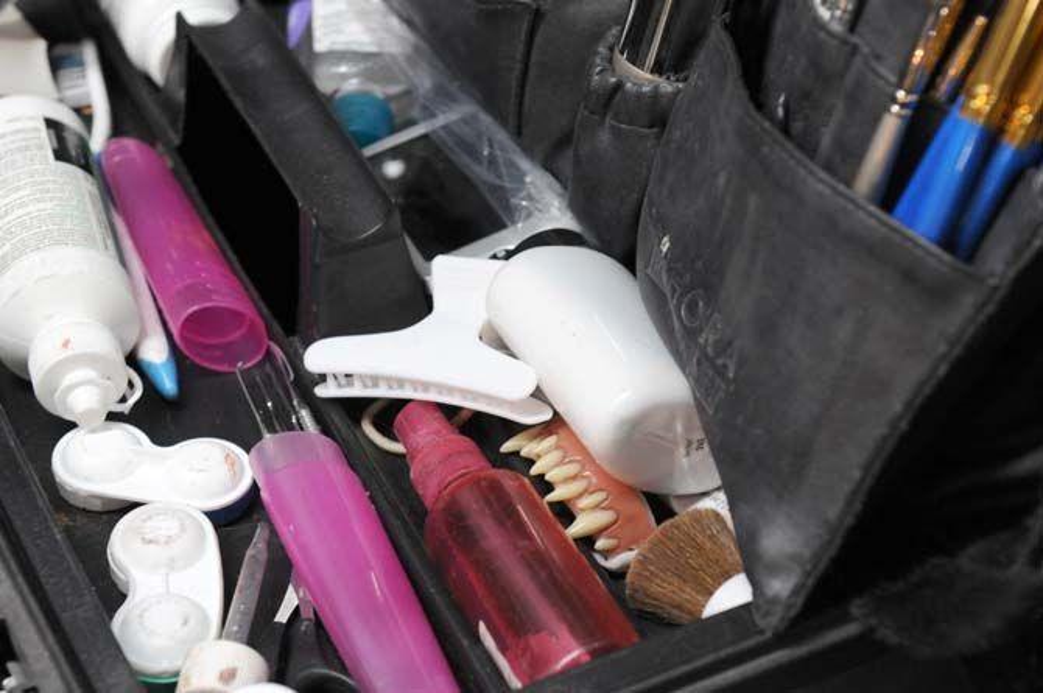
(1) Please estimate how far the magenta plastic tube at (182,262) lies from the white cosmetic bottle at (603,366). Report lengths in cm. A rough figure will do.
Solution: 17 cm
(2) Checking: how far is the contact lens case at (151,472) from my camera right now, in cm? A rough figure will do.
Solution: 62 cm
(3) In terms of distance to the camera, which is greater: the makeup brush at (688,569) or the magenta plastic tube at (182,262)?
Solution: the magenta plastic tube
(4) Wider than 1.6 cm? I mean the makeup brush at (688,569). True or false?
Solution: true
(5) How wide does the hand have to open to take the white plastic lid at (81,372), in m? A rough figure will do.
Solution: 0.03 m
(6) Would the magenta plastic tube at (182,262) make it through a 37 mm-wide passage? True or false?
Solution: true
